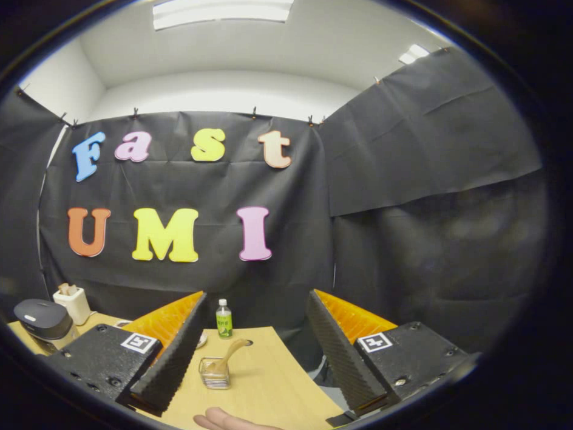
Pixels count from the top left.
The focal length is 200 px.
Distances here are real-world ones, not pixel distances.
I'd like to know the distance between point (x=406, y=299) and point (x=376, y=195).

The 3D distance between point (x=406, y=299) and point (x=376, y=195) comes to 20.4in.

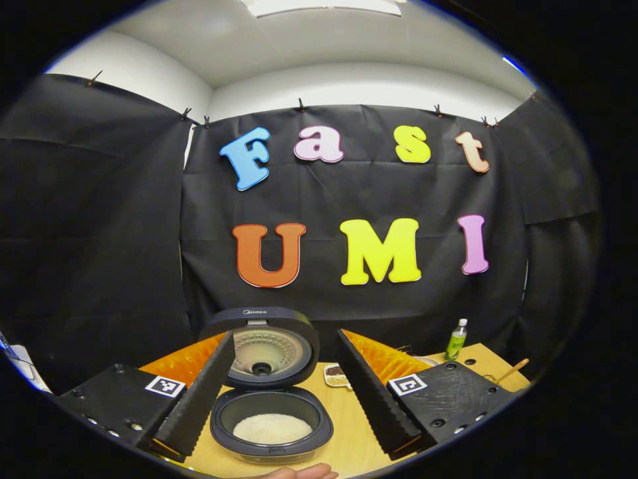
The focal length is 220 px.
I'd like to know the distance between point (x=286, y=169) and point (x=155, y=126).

The 3D distance between point (x=286, y=169) and point (x=155, y=126) comes to 27.3in.

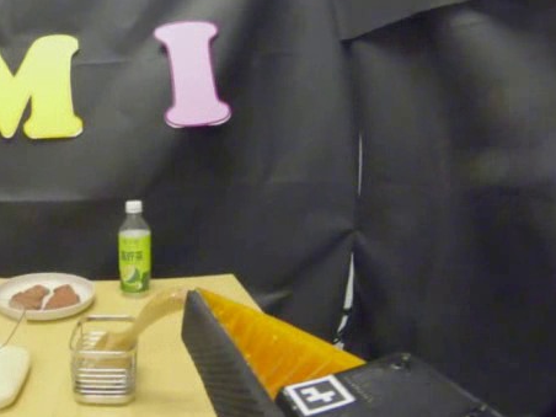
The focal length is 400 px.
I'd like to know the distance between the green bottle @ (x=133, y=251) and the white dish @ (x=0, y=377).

The 3D distance between the green bottle @ (x=133, y=251) and the white dish @ (x=0, y=377) comes to 15.0in.

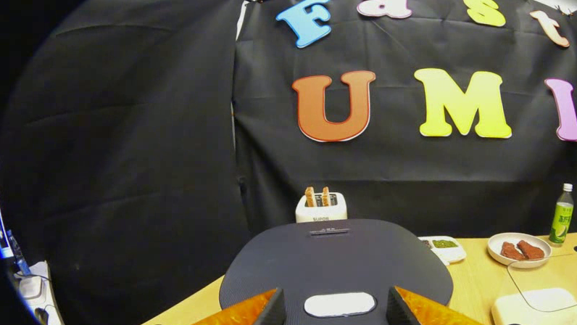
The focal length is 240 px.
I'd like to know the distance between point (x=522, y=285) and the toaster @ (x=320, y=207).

The 3D distance between point (x=522, y=285) and the toaster @ (x=320, y=207) comes to 19.9in.

